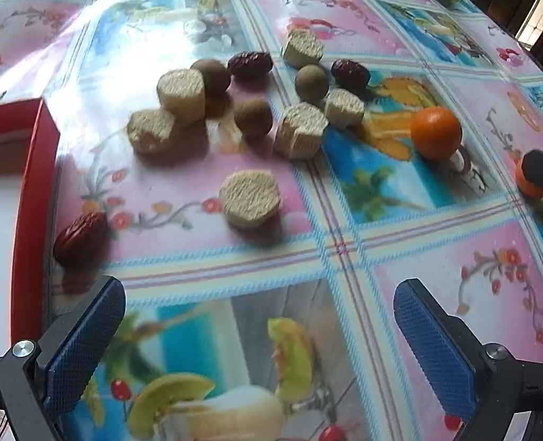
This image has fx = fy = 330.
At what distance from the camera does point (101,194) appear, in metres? roughly 0.149 metres
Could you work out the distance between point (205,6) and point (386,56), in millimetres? roughly 169 millimetres
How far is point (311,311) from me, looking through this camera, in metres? roughly 0.138 metres
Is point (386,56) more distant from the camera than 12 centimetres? yes
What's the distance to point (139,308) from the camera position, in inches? roughly 5.0 inches
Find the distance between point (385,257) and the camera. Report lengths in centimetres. roughly 15.5 centimetres
